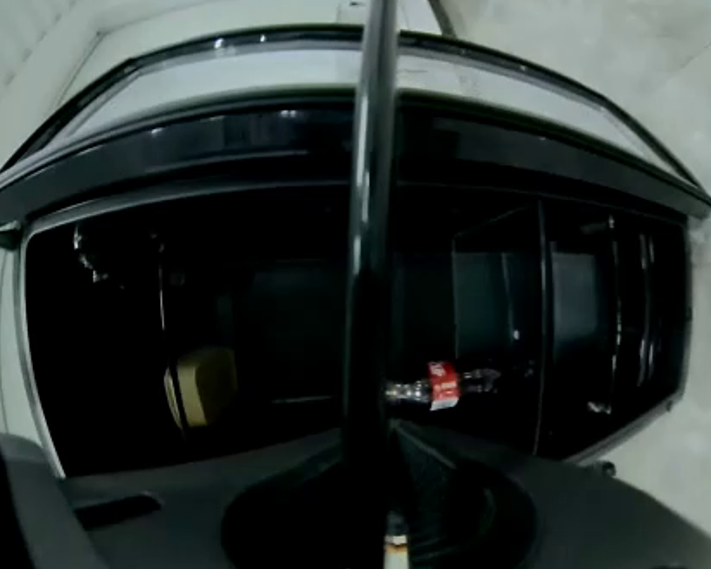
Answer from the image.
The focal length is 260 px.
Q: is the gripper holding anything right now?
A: it doesn't look like it's clearly holding anything, though the dark bar and shadows make it hard to be certain.
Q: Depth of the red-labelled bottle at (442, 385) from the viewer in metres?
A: 0.300
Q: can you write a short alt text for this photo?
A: a wide-angle view from a robot or hand-held gripper looking into a dark, mostly empty cabinet-like space with a couple of items inside.
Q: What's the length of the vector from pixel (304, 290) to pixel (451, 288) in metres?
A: 0.302
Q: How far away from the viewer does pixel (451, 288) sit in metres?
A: 0.523
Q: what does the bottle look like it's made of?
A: it looks like clear plastic, with a red label around it.
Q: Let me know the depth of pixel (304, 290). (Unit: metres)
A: 0.519
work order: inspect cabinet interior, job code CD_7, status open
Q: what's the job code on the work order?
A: CD_7
